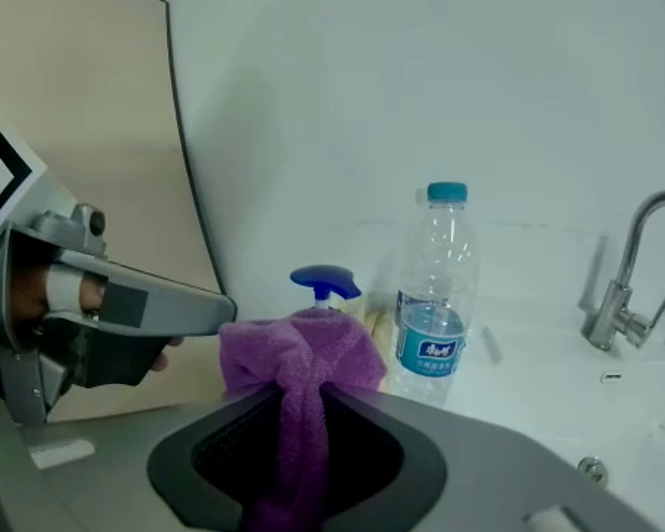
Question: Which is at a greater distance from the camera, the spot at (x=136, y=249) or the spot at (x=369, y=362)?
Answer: the spot at (x=136, y=249)

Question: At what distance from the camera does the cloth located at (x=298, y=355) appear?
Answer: ~0.100 meters

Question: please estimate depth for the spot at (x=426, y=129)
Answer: ~0.320 meters

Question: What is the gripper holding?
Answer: a purple cloth

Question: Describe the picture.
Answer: A gripper holds a purple cloth in front of a clear water bottle and a blue pump dispenser, beside a white sink with a metal faucet.

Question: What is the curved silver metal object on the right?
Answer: a faucet

